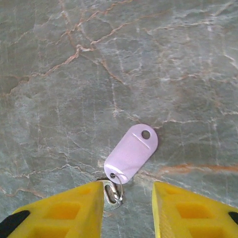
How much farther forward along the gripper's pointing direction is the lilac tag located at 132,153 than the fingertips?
0.04 metres.

